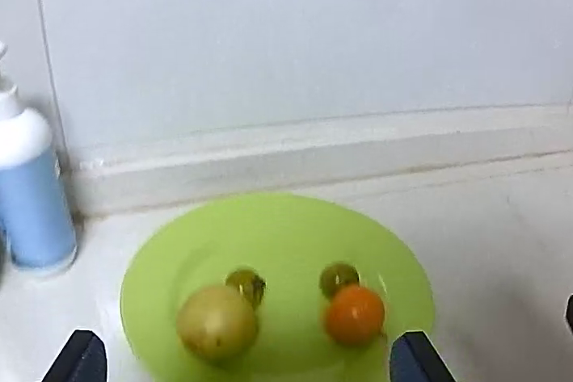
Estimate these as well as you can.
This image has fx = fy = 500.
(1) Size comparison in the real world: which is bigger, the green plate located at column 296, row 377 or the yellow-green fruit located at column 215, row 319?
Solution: The green plate.
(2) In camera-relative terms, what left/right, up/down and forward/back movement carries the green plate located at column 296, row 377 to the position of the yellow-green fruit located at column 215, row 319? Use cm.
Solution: 5.0 centimetres to the left, 4.1 centimetres up, 1.2 centimetres back.
